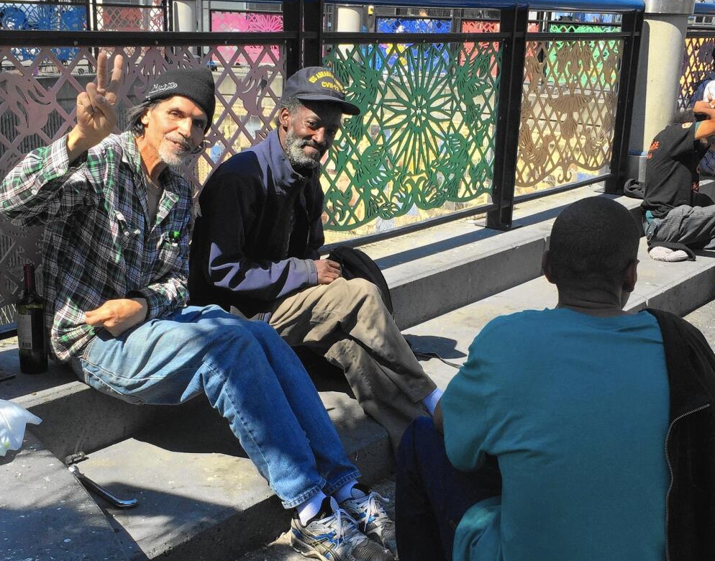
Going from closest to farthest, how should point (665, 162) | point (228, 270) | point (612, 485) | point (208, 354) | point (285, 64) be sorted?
1. point (612, 485)
2. point (208, 354)
3. point (228, 270)
4. point (285, 64)
5. point (665, 162)

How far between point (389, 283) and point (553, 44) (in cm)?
261

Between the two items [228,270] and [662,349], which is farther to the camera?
[228,270]

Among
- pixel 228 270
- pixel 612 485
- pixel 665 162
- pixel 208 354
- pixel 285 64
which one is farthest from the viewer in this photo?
pixel 665 162

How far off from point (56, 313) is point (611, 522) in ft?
6.78

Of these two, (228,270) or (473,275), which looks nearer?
(228,270)

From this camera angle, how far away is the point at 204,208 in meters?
3.54

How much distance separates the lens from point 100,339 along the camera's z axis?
122 inches

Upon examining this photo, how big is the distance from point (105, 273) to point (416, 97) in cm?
256

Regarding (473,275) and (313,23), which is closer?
(313,23)

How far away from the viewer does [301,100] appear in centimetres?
366

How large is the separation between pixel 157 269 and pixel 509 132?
130 inches

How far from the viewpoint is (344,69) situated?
4.57 m

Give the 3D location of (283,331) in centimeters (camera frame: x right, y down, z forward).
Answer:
(-30, 21, 360)

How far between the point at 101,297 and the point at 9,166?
1.92ft

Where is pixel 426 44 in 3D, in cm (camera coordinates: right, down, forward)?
(40, -136, 508)

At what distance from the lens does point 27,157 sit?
287 cm

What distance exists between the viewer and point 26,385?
3.18m

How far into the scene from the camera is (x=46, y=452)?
2757 mm

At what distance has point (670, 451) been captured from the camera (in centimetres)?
186

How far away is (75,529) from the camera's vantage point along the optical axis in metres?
2.37

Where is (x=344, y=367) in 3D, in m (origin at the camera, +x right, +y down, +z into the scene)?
(-0.05, 0.36, 3.63)

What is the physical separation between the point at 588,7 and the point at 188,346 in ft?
14.8
